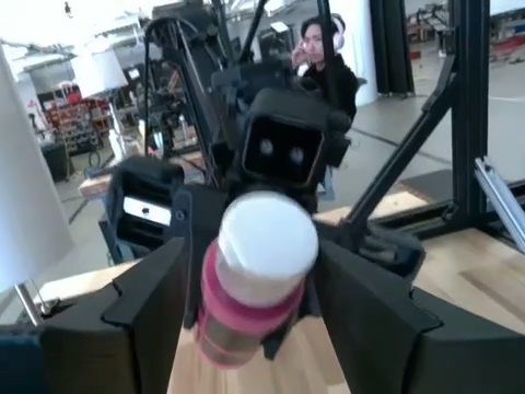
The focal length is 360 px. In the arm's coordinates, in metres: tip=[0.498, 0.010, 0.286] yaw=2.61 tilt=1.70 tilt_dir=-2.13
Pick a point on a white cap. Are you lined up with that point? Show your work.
White cap: pixel (268, 236)
Where the gripper would land if lowered straight down: (253, 261)
Gap right in the picture ≈ 0.006 m
Gap up in the picture ≈ -0.009 m (measured in the arm's xy plane; from this camera angle, the point appears above the landing spot)
Picture right, in the arm's axes = (cos(yaw), sin(yaw)) = (cos(2.61), sin(2.61)) = (-0.862, 0.507)
Picture up, in the arm's axes = (-sin(yaw), cos(yaw)) = (-0.507, -0.862)
Move = gap right × picture right + gap up × picture up = 0.006 × (-0.862, 0.507) + (-0.009) × (-0.507, -0.862) = (-0.001, 0.011) m
Goal = tip + move = (0.498, 0.010) + (-0.001, 0.011) = (0.497, 0.021) m
Distance to move = √((-0.001)² + 0.011²) = 0.011 m
Lined up (within 0.02 m)? 0.011 < 0.02, so yes
